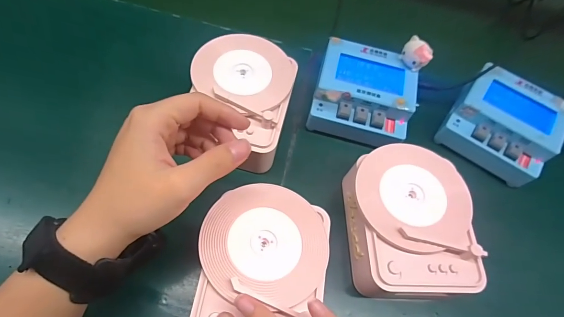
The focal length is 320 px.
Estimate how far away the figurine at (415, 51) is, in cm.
33.6
